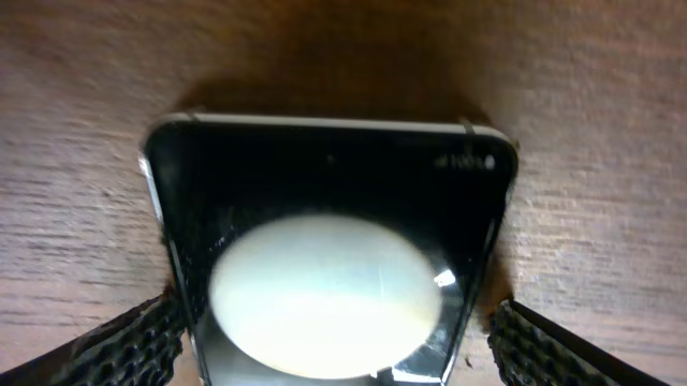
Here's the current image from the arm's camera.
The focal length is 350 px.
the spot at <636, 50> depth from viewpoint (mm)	64
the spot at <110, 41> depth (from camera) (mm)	64
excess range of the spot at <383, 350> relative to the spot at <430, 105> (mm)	20
